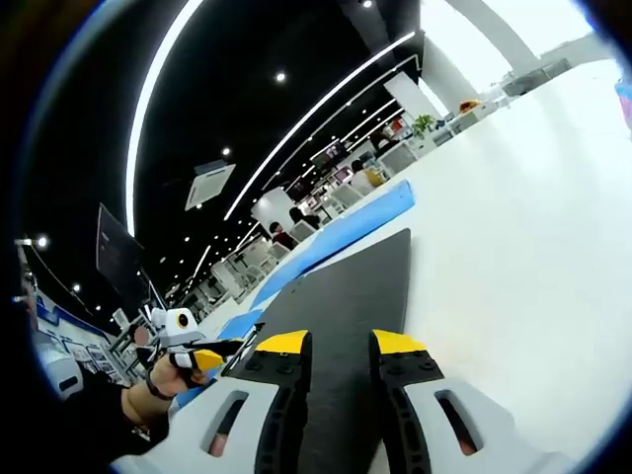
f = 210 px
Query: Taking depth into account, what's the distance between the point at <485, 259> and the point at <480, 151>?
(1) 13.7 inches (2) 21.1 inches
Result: (1)
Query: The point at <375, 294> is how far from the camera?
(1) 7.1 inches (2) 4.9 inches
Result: (1)
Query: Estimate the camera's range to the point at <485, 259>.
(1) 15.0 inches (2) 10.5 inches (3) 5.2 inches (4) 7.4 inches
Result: (3)
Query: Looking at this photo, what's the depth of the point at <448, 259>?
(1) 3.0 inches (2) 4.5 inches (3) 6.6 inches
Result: (3)
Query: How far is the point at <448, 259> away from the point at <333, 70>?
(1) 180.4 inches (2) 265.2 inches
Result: (1)
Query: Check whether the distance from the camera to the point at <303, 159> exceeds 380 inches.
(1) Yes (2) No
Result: (2)
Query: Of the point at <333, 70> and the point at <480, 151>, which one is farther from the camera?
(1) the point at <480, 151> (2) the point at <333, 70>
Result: (2)
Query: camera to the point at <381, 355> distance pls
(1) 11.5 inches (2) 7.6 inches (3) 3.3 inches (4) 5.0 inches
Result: (3)
